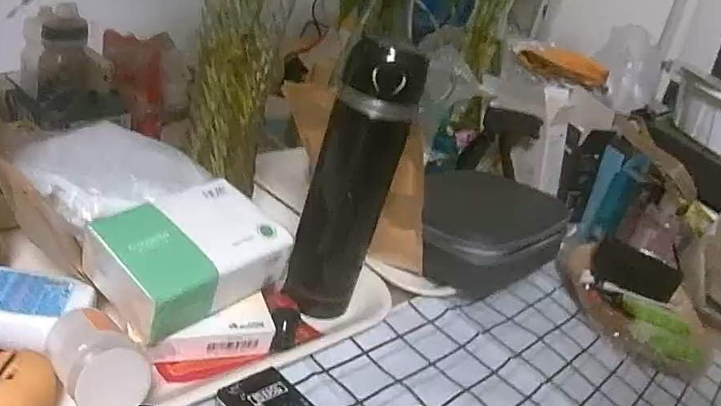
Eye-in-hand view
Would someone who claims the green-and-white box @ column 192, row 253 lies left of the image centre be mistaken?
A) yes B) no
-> B)
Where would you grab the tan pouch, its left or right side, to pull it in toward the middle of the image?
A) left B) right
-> B)
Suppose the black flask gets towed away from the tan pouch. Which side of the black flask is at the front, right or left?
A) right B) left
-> A)
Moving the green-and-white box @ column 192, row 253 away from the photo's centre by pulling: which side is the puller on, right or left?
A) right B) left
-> B)
